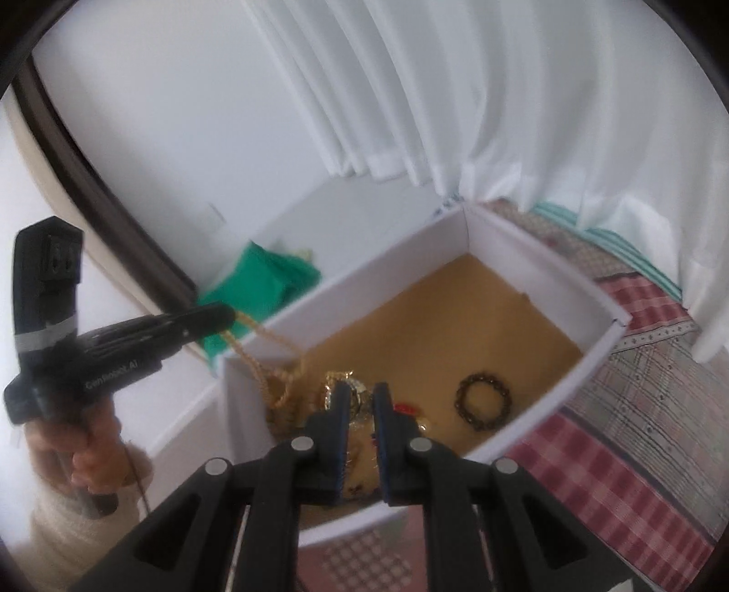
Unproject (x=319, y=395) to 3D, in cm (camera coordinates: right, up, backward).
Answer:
(-5.9, -11.8, -39.7)

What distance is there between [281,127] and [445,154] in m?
0.58

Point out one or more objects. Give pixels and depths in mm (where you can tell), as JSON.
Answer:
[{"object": "box", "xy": [588, 360], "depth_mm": 192}, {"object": "necklace", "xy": [269, 364]}]

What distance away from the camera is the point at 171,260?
79.2cm

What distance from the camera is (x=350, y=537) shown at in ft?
0.84

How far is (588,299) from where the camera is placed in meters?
0.23

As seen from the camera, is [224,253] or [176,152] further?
[224,253]

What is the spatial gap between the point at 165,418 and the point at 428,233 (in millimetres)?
1417

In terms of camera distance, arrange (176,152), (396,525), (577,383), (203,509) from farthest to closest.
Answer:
(176,152) > (396,525) > (577,383) > (203,509)

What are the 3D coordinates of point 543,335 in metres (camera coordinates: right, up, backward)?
(0.245, -0.028, -0.315)

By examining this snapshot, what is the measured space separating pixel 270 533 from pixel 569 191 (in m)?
0.57

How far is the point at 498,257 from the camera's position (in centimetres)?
37.4

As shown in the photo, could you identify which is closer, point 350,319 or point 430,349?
point 430,349

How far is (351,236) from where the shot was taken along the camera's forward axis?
636 mm

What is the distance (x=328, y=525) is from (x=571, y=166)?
0.60 m

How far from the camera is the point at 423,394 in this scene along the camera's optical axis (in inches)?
13.36

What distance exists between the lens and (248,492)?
71 millimetres

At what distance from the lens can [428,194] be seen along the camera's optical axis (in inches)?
24.76
